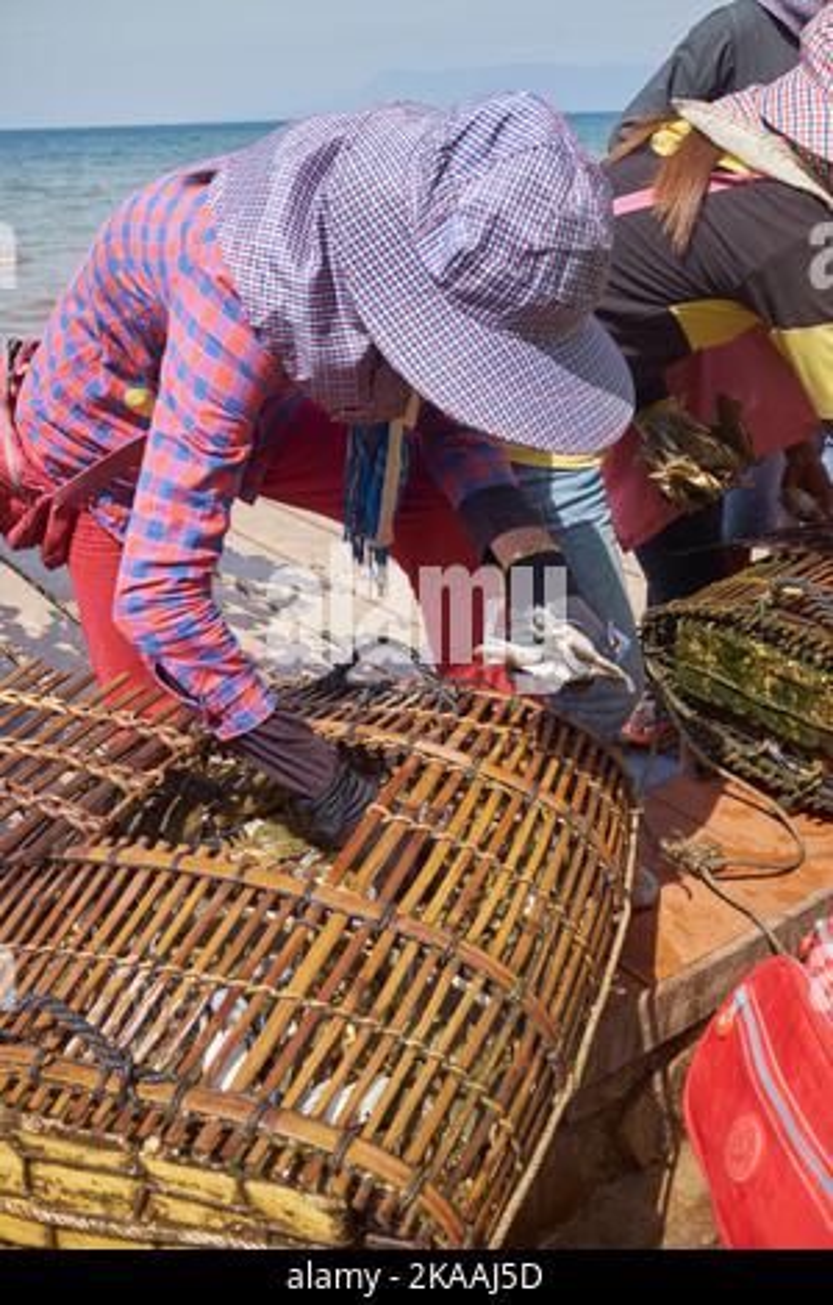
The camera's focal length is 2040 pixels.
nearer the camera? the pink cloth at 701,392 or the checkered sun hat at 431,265 The checkered sun hat
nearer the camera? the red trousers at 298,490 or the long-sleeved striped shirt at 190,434 The long-sleeved striped shirt
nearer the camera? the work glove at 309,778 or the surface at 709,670 The work glove at 309,778
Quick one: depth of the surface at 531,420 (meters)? 2.123 m
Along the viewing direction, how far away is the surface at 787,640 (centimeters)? 272.4 cm
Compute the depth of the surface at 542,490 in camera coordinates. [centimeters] 257.0 cm
